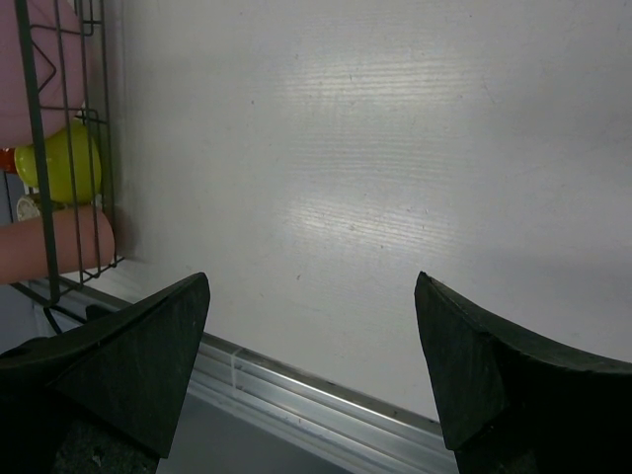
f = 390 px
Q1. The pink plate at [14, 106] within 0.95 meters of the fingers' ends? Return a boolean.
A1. True

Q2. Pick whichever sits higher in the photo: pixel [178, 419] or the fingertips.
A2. The fingertips

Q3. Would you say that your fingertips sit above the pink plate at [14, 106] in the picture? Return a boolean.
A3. False

